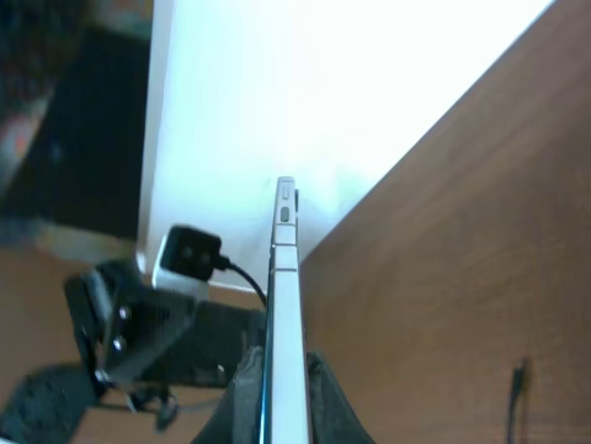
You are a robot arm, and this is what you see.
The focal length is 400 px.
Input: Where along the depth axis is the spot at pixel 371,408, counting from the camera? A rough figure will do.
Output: approximately 54cm
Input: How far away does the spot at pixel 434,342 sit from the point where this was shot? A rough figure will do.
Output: approximately 45cm
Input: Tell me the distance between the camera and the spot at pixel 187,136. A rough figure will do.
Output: approximately 63cm
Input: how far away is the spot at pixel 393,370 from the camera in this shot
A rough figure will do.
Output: approximately 51cm
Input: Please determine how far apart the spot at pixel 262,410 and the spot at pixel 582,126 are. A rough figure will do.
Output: approximately 39cm
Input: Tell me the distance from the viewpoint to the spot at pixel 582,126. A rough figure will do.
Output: approximately 34cm
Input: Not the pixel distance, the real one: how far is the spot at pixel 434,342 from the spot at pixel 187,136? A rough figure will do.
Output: approximately 46cm
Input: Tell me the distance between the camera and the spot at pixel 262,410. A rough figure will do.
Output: approximately 6cm
